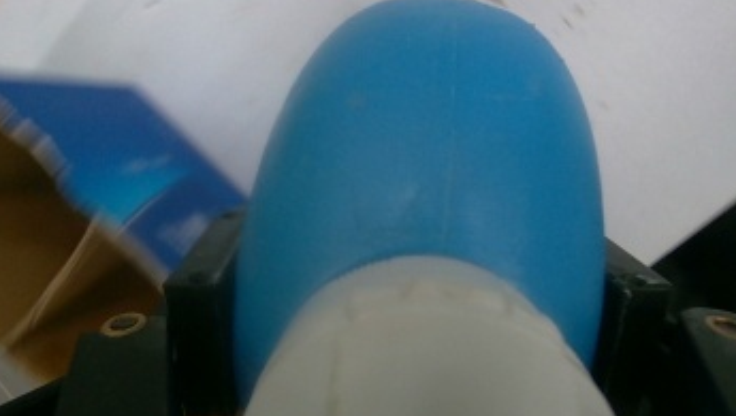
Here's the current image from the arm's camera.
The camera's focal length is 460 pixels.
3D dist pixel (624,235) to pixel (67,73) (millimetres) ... 448
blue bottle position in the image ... (421,178)
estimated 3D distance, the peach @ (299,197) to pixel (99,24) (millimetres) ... peach not visible
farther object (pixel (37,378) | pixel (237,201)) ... pixel (237,201)
